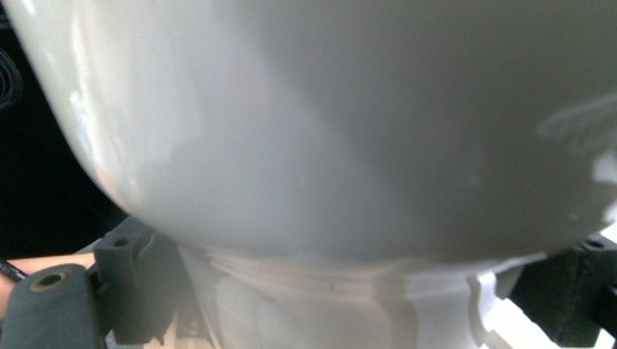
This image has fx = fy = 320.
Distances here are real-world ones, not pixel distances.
Could you work out the distance between point (57, 224) and point (86, 220)?
~0.10m

what depth is point (76, 247) at
~1.40m

Let me know the depth of point (86, 220).
~1.40m

Check whether the distance from the camera to point (57, 224) is below 2m. (Y/N)
Y

